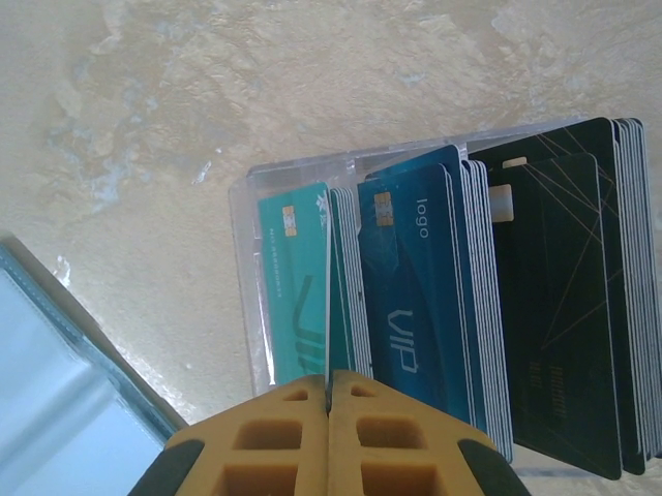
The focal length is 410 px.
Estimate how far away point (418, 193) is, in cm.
12.1
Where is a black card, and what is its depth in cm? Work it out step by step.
Pixel: (550, 253)
Opposite edges: (543, 161), (566, 462)
Span in the image = √((566 - 543)² + (462 - 161)²) = 302 px
Actual span ≈ 8.4 cm
Distance from the camera = focal length · actual span / span in the image = 410 · 8.4 / 302 = 11.4 cm
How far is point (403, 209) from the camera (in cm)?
12.7
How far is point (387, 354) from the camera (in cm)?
14.0
